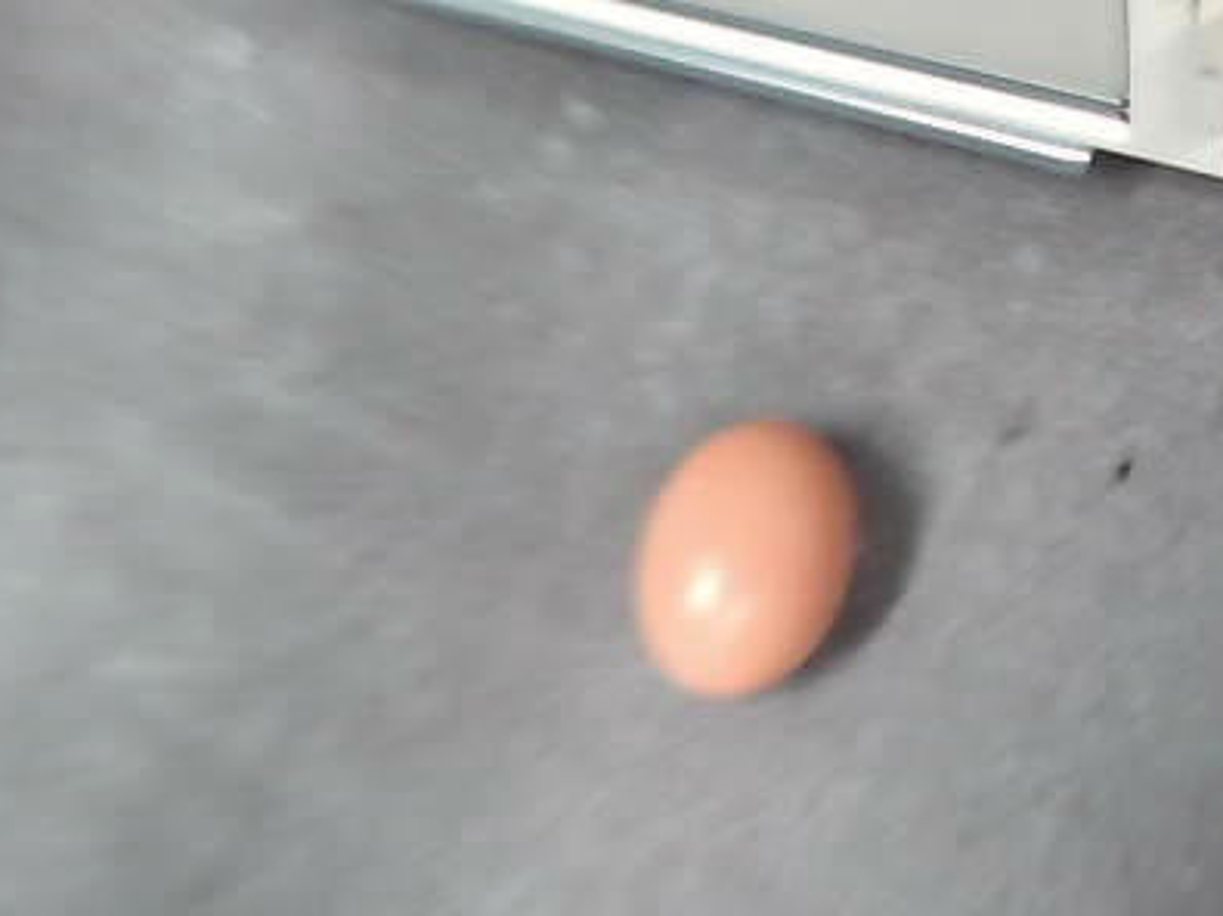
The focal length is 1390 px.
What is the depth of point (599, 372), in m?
0.34
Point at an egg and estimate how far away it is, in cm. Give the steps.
Position in the image: (747, 558)
Edges: (737, 694), (758, 423)
Span in the image = sqrt((758 - 737)**2 + (694 - 423)**2) = 272 px
Real span ~ 5.6 cm
Distance = focal length * real span / span in the image = 1390 * 5.6 / 272 = 28.6 cm
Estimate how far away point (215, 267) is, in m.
0.40
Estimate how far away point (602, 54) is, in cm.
36.9
